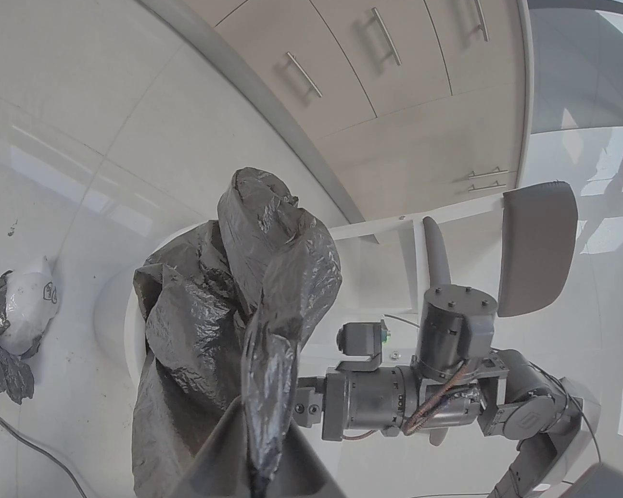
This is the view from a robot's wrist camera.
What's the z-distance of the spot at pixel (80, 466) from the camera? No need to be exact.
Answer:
0.18 m
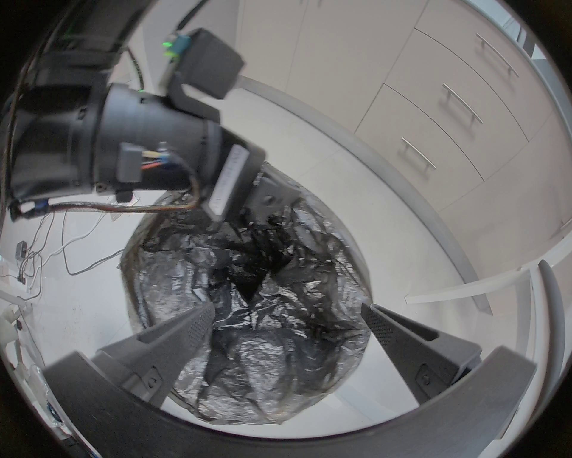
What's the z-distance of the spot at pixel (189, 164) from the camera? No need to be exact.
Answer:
0.07 m
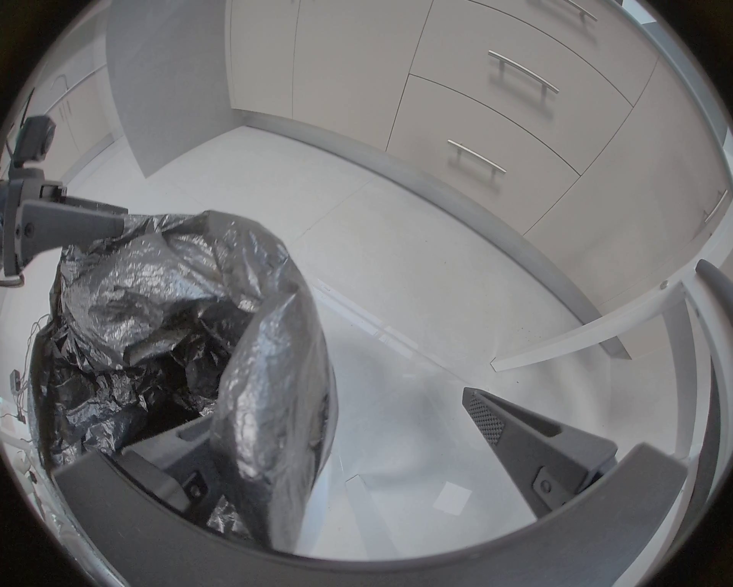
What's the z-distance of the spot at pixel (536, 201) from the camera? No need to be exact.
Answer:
0.37 m
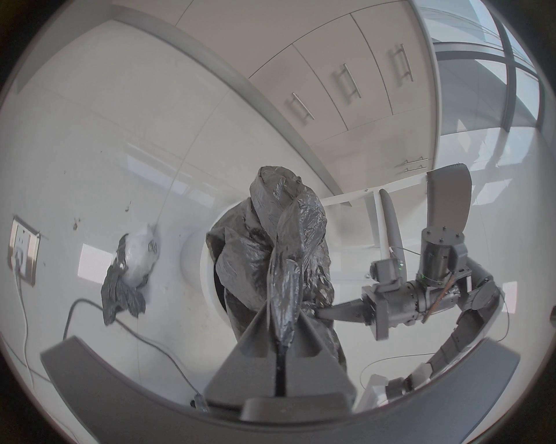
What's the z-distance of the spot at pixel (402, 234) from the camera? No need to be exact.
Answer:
0.94 m
